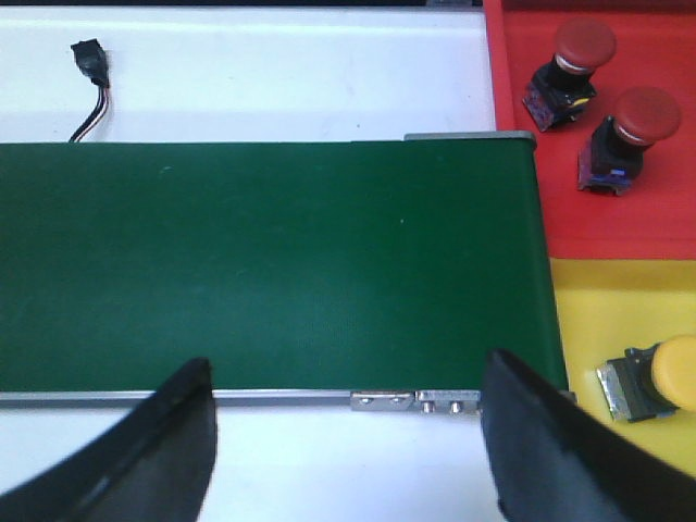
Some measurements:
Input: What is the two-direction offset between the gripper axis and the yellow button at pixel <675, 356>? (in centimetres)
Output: Right: 15.8 cm, then down: 7.1 cm
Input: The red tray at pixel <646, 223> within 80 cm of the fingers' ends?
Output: Yes
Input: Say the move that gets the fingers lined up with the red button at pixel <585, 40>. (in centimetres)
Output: Right: 14.5 cm, then up: 7.4 cm
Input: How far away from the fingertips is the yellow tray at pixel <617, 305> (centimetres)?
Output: 29.2 cm
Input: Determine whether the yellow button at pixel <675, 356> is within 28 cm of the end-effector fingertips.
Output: Yes
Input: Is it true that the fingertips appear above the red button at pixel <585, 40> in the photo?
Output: No
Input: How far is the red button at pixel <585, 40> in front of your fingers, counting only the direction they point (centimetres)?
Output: 26.3 cm
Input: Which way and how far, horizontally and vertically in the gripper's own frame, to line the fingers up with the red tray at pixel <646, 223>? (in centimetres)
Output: Right: 20.2 cm, then down: 4.3 cm
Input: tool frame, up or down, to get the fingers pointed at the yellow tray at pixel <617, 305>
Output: Down
